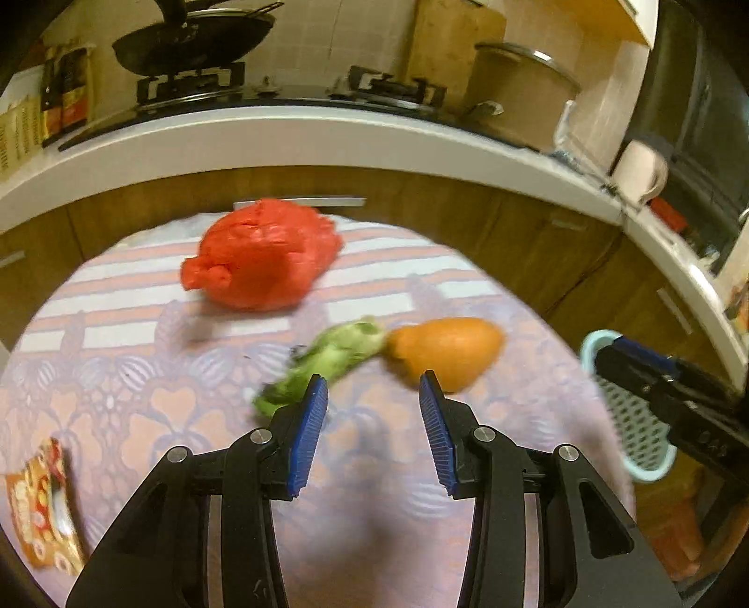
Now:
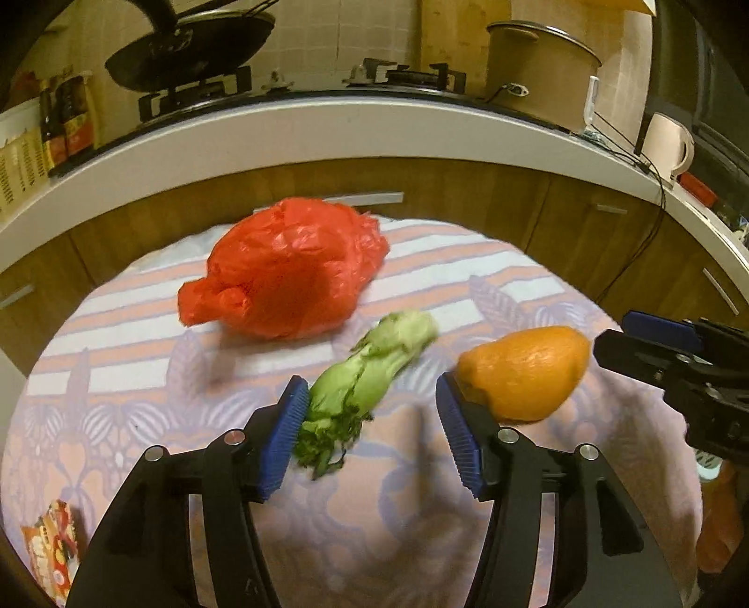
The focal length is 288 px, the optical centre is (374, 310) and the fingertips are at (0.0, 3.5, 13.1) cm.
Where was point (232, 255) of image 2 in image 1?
[221, 241]
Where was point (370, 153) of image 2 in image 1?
[339, 162]
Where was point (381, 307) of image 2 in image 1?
[331, 292]
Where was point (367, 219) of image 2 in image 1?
[326, 220]
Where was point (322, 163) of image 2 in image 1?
[298, 168]
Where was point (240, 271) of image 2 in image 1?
[227, 254]
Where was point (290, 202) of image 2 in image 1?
[266, 203]
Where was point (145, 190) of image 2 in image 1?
[142, 176]
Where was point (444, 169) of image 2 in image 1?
[406, 180]
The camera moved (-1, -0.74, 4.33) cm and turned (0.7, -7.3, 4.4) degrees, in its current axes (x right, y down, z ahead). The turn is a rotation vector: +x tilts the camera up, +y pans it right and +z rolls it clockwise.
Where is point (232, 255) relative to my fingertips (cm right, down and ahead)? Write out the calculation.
Same point in image 1: (221, 241)
Lens distortion: too large to triangulate
Depth by eye ≈ 11.3 cm
Right of the camera ≈ -6.2 cm
Down from the camera ≈ -2.4 cm
Offset = (right, down, depth) − fingertips = (-6.2, -2.4, 11.3) − (0.0, 3.5, 13.1) = (-6.2, -5.9, -1.8) cm
If I closed now, would that point be between the fingertips? no
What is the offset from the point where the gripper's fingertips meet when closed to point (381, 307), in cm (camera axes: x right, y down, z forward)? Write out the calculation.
Same point in image 1: (331, 292)
Lens distortion: too large to triangulate
Depth by eye ≈ 18.1 cm
Right of the camera = (x − centre x) × depth ÷ focal length = (381 − 374) × 18.1 ÷ 288 = 0.4 cm
Down from the camera = (y − centre y) × depth ÷ focal length = (307 − 310) × 18.1 ÷ 288 = -0.2 cm
Offset = (right, down, depth) − fingertips = (0.4, -0.2, 18.1) − (0.0, 3.5, 13.1) = (0.4, -3.7, 5.0) cm
If I closed now, would that point be between the fingertips? no
